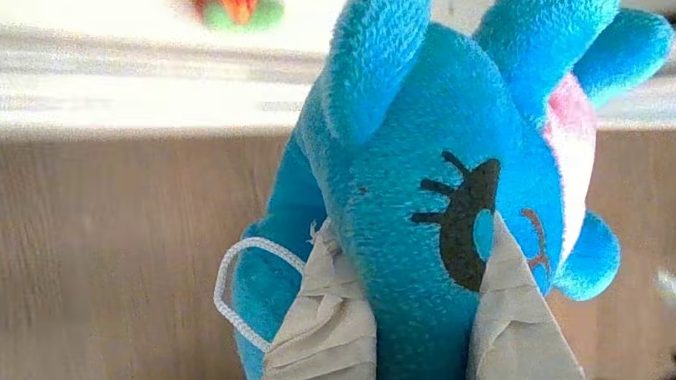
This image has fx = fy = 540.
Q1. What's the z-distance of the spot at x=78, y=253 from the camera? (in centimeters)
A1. about 67.7 centimeters

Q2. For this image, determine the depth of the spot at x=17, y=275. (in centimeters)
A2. about 63.7 centimeters

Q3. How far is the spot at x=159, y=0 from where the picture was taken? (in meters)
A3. about 0.670 meters

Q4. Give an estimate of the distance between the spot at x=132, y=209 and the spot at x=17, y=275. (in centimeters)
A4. about 15.4 centimeters

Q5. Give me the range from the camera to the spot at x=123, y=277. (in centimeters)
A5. about 70.7 centimeters

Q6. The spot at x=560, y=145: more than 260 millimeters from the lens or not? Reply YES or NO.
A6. NO

